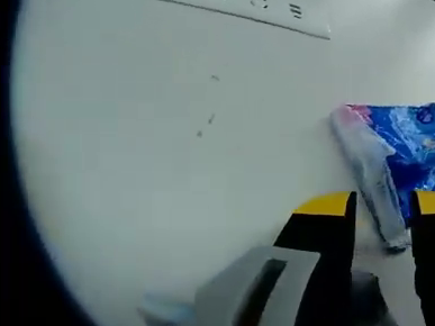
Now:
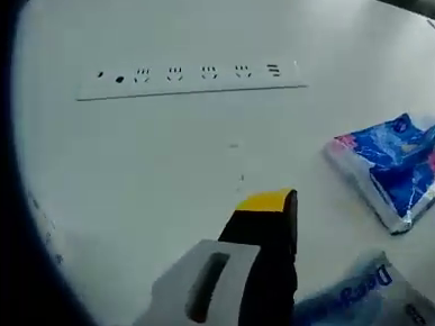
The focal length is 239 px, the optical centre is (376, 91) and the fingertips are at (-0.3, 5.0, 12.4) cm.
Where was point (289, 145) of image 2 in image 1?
[288, 98]
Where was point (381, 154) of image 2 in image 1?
[399, 142]
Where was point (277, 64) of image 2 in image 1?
[300, 6]
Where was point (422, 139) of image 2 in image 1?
out of view
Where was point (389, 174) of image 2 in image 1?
[406, 170]
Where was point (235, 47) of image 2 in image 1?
out of view
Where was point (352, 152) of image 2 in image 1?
[365, 129]
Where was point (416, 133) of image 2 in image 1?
out of view
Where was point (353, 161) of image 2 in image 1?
[364, 141]
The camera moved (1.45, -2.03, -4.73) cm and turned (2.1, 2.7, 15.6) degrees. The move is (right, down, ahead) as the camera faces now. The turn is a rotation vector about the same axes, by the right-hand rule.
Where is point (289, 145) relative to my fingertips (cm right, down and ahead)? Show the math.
Match in image 1: (288, 98)
Lens distortion: too large to triangulate
Depth ≈ 20.1 cm
Right of the camera ≈ -7.8 cm
Down from the camera ≈ 4.9 cm
Offset = (right, down, depth) - fingertips = (-7.8, 4.9, 20.1) - (-0.3, 5.0, 12.4) = (-7.5, -0.1, 7.7) cm
If I closed now, would that point be between the fingertips? no
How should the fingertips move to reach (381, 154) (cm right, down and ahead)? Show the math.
Match in image 1: (399, 142)
Lens distortion: small
Corrected for the turn = (399, 142) rotated by (-2.1, -2.7, -15.6) degrees = (402, 144)
Parallax in x = 402 - 381 = 21 px
Pixels from centre = 402 - 376 = 26 px
Depth = (focal length × move right - pixels from centre × move ahead) / parallax = (239 × 1.45 - 26 × (-4.73)) / 21 = (346.55 - (-122.98)) / 21 = 469.53 / 21 = 22.4 cm
Right of the camera ≈ 0.5 cm
Down from the camera ≈ 6.1 cm
Offset = (right, down, depth) - fingertips = (0.5, 6.1, 22.4) - (-0.3, 5.0, 12.4) = (0.8, 1.1, 10.0) cm
If I closed now, would that point be between the fingertips? no
